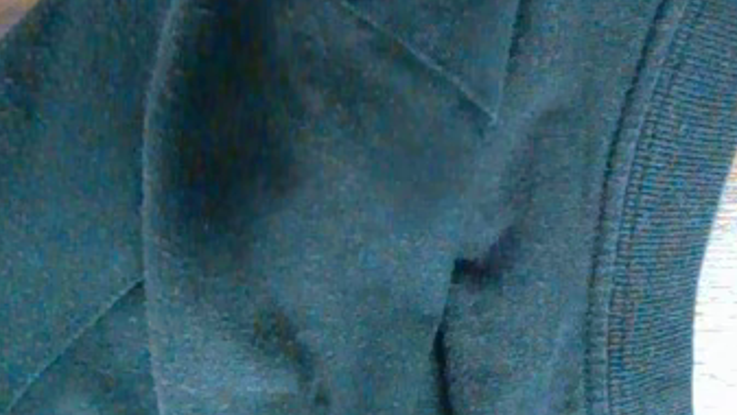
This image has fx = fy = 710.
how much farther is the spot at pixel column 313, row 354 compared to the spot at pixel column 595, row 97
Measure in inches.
0.9
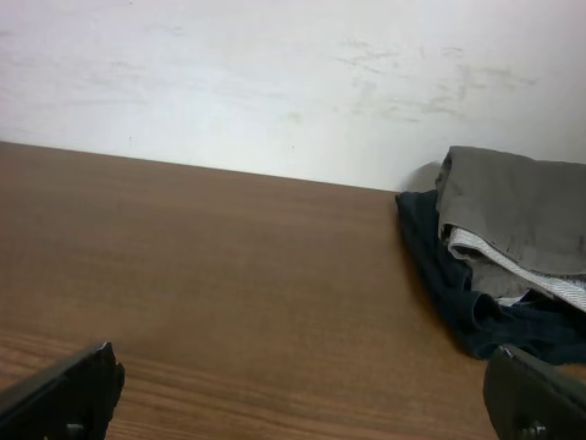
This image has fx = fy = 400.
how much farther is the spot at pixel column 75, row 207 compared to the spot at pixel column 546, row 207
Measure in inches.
3.4
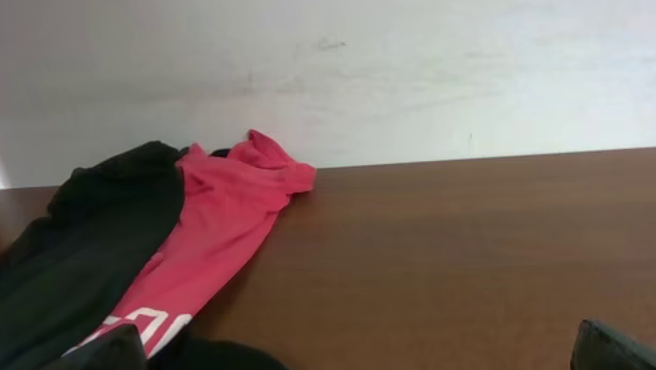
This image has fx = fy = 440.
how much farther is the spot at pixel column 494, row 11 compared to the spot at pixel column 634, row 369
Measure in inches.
18.2
